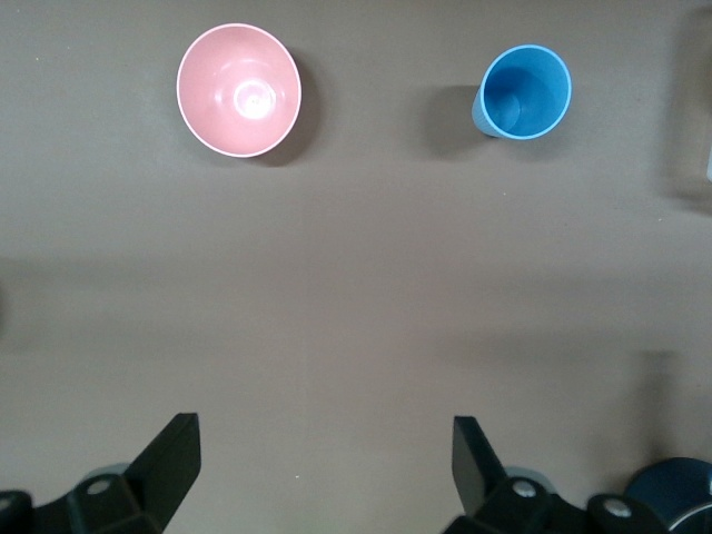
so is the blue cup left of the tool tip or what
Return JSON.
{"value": false}

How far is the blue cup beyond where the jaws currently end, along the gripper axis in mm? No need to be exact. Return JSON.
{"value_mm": 339}

